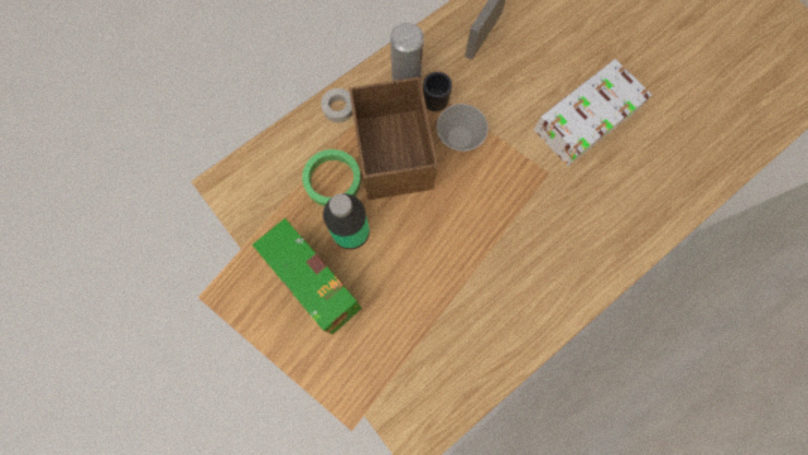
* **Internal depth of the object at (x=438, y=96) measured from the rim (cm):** 5
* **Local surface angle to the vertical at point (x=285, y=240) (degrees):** 90
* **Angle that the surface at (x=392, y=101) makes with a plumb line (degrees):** 0
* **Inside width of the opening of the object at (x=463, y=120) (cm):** 8
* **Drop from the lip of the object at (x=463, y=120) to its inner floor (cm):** 4
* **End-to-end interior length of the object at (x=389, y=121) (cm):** 15
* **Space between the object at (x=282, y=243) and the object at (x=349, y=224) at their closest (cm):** 4
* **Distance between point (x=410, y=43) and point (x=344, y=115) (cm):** 18
